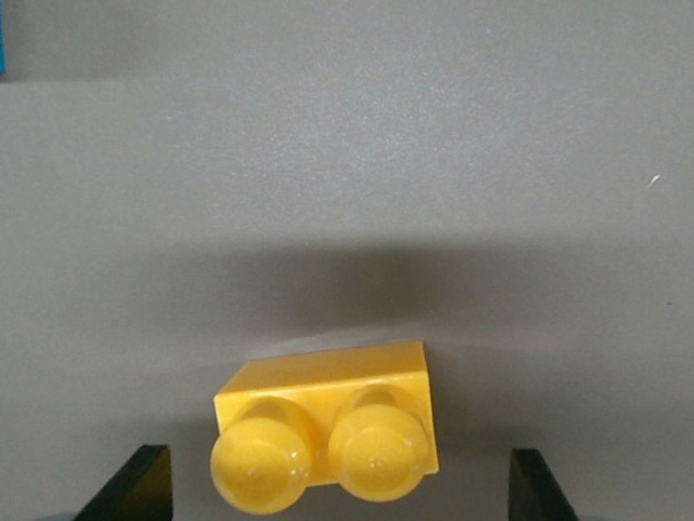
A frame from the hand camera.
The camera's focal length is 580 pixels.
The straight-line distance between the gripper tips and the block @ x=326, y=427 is 1 centimetre.
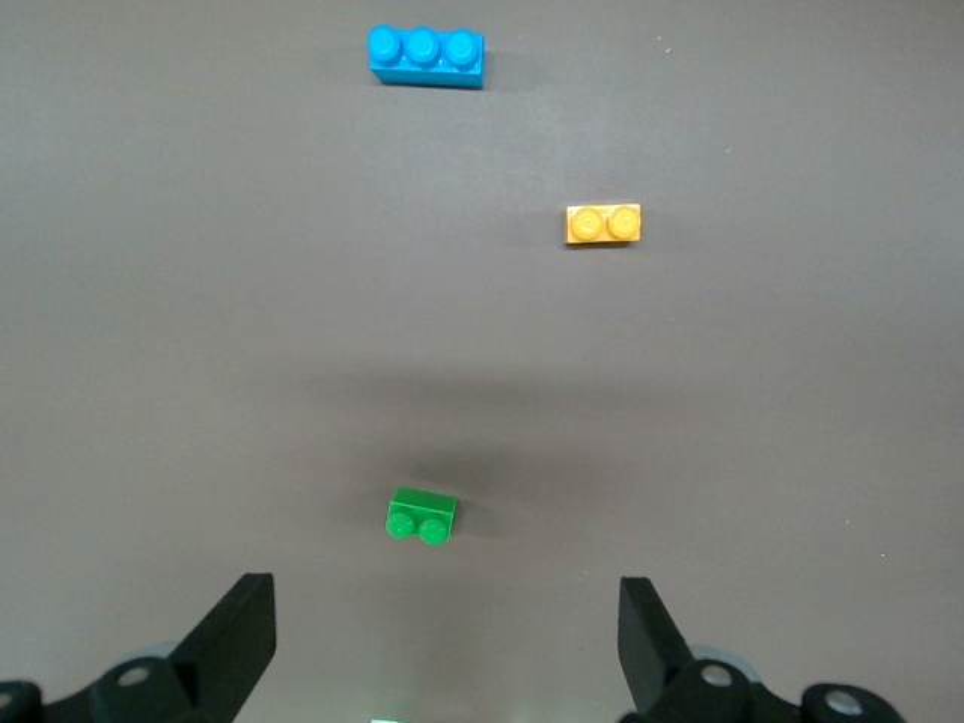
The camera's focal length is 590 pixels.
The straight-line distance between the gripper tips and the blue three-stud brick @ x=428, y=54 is 44 centimetres.
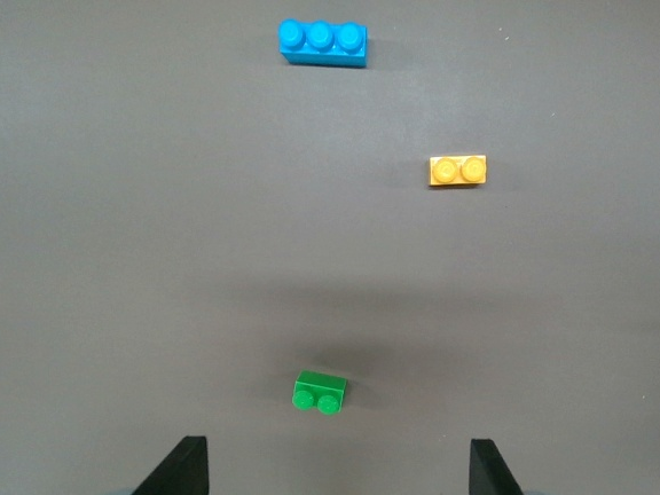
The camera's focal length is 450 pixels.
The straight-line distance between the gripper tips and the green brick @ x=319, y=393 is 41 centimetres.
